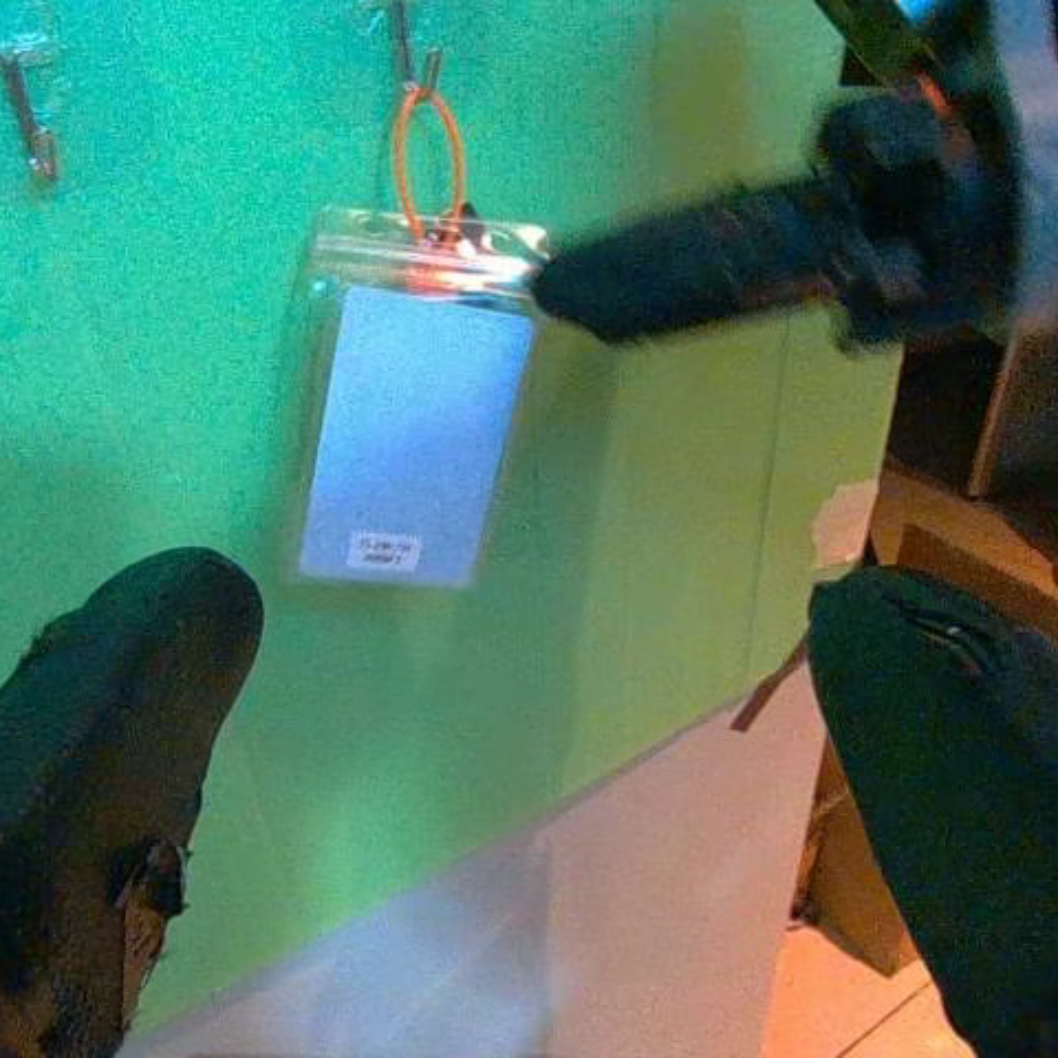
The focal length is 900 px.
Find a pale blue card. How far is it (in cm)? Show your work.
Location: (428, 373)
Opposite edges: (322, 427), (502, 461)
Span in the image = sqrt((502 - 322)**2 + (461 - 427)**2) = 183 px
Real span ~ 5.3 cm
Depth = focal length * real span / span in the image = 900 * 5.3 / 183 = 26.1 cm
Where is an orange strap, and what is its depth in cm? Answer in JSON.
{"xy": [419, 93], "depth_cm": 22.8}
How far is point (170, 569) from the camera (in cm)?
9.1
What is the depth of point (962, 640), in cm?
7.6
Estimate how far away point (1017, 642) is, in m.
0.07
